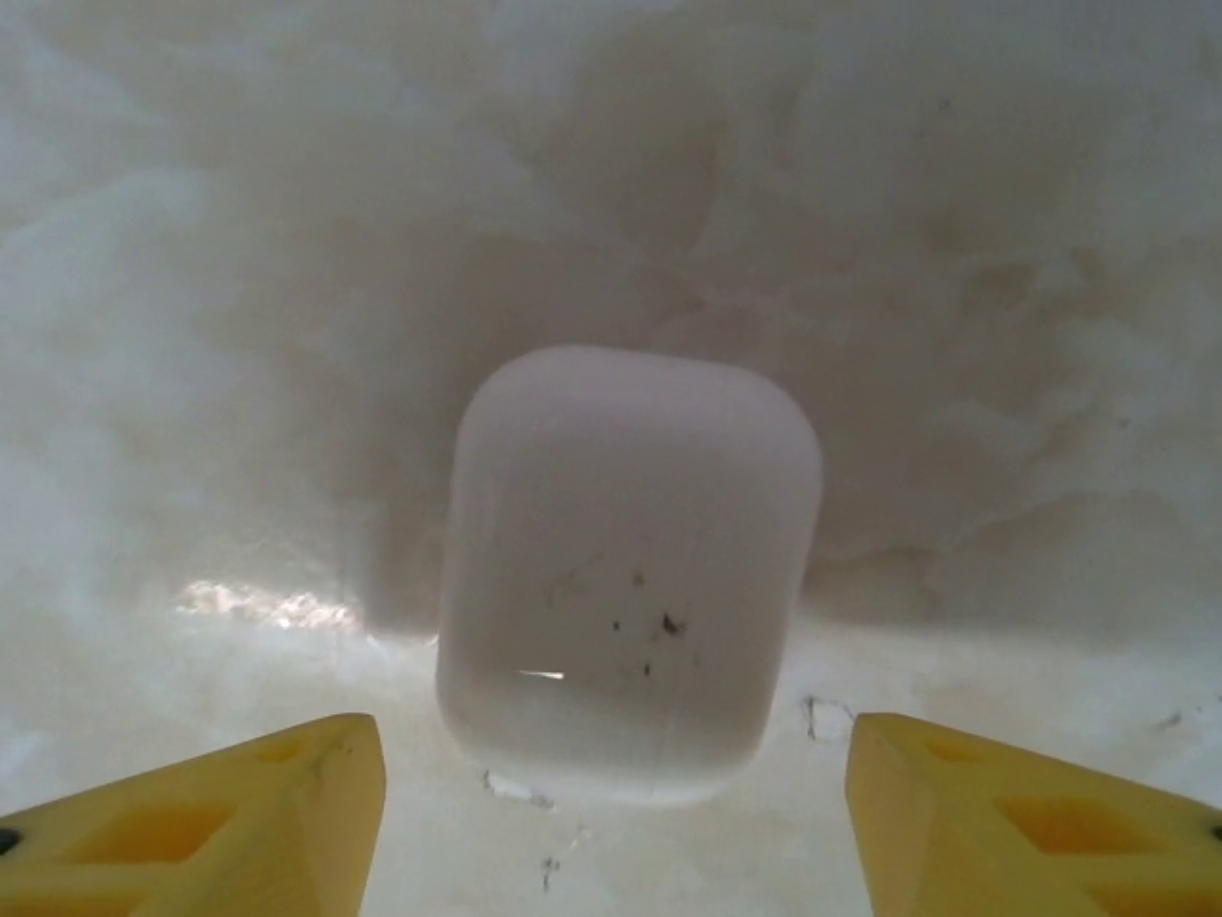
width of the charging case in scene: 4 cm.
the charging case observed depth: 9 cm.
